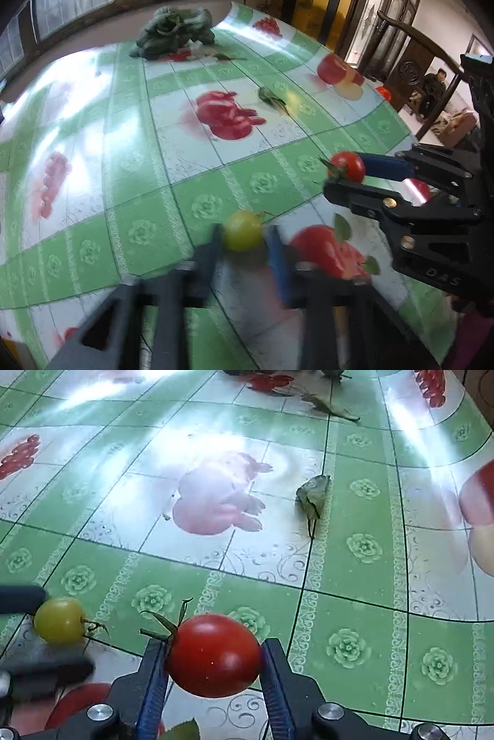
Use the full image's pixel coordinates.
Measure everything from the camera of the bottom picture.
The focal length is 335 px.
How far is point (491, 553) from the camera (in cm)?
15.2
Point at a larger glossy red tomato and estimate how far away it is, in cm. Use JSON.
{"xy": [213, 655], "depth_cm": 10.2}
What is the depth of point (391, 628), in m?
0.152
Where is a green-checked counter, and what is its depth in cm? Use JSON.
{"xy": [357, 558], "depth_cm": 18.1}
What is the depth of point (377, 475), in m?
0.226
